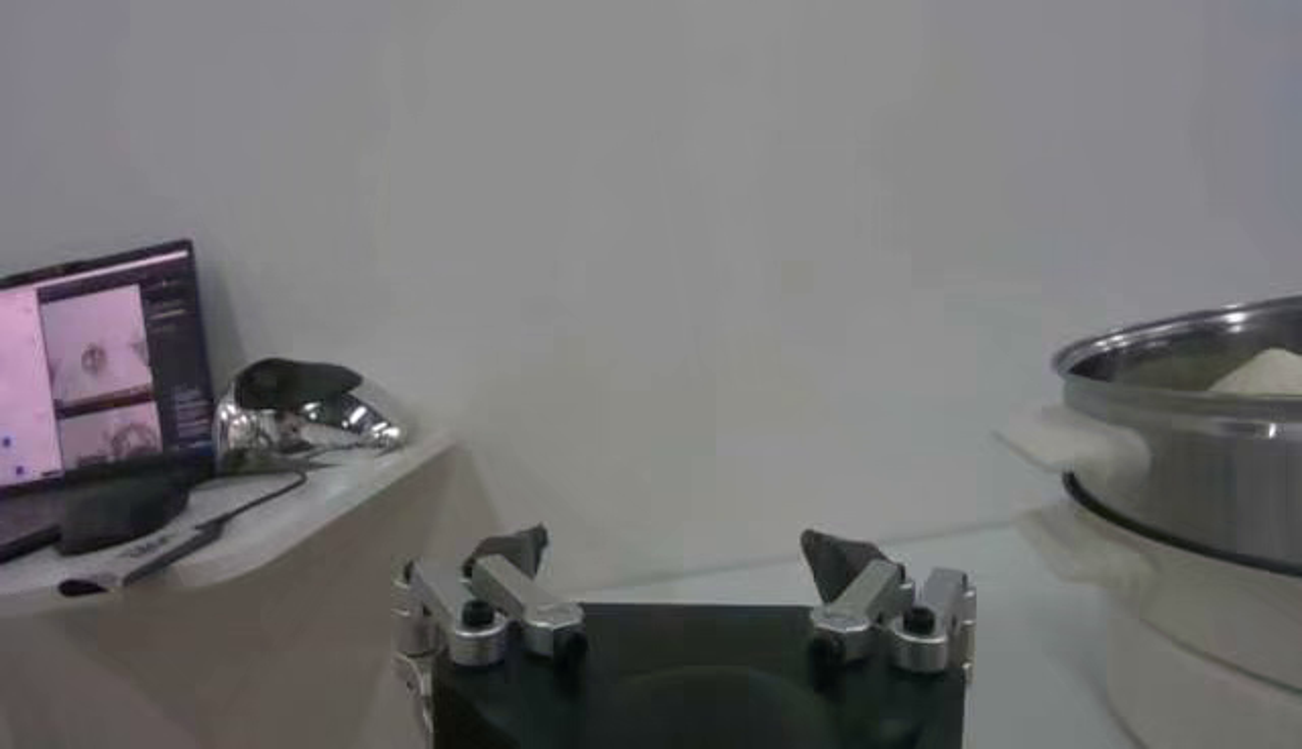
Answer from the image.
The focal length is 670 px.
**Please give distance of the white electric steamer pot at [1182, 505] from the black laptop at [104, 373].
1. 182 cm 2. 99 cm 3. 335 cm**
2.

